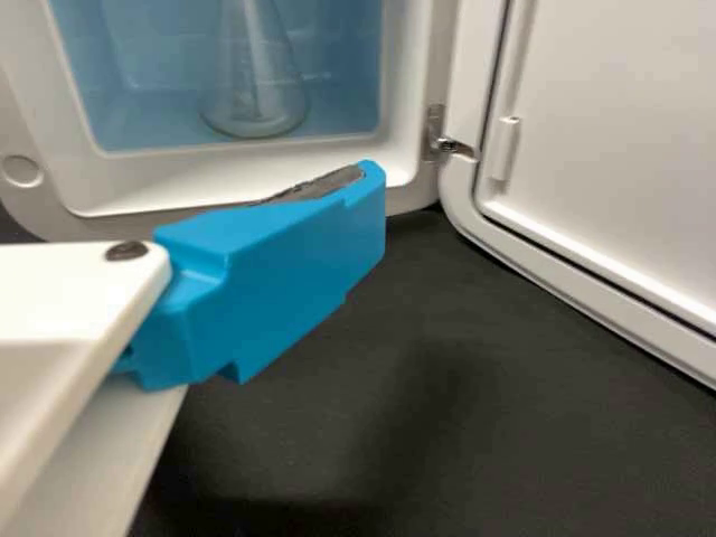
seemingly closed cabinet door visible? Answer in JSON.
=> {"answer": false}
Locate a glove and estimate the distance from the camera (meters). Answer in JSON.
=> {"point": null, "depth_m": null}
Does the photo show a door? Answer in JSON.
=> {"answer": true}
